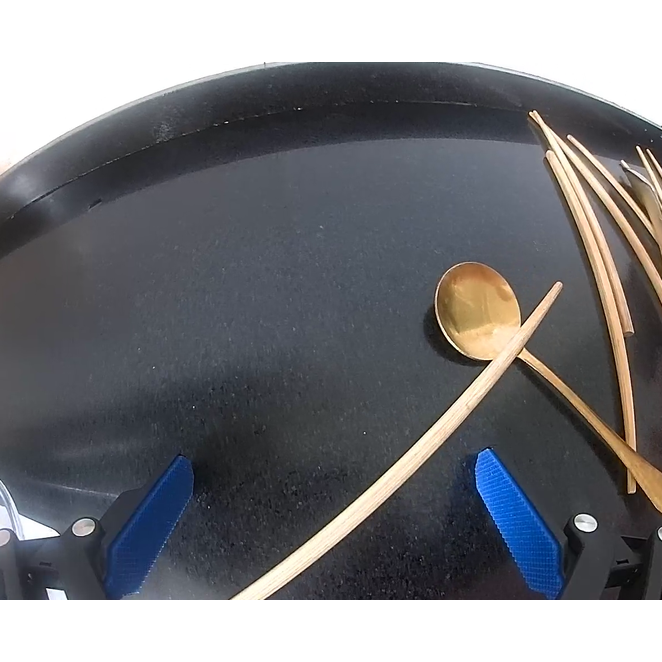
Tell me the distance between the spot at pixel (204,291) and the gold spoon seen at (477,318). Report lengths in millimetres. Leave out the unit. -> 127
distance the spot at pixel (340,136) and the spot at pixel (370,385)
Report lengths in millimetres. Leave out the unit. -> 184
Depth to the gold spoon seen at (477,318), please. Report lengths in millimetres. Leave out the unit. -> 144
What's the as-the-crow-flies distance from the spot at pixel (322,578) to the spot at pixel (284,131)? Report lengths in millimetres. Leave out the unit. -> 270
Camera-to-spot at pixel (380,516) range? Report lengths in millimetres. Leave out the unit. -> 109
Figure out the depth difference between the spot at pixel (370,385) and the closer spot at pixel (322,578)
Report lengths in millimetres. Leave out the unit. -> 35
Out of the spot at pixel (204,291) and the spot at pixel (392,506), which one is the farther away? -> spot at pixel (204,291)
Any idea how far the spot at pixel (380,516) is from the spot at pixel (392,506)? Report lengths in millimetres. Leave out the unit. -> 6
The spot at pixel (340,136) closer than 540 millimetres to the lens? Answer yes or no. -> yes
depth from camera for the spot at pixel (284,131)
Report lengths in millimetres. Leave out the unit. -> 224
